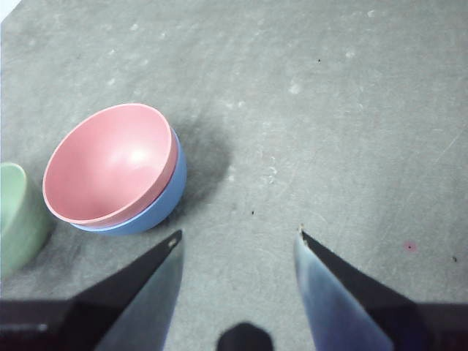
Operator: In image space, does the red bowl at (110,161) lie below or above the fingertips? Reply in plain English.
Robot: The red bowl at (110,161) appears above the fingertips in the image.
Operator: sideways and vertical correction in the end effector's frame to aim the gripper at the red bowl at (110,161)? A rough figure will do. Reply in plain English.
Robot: The sideways and vertical offset from the gripper's axis to the red bowl at (110,161) is 0.16 m left and 0.06 m down.
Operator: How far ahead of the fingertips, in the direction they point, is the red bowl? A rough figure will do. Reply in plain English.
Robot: The axial distance from the jaws to the red bowl is 0.28 m.
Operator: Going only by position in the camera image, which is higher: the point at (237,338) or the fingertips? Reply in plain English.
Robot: The fingertips are higher in the camera image.
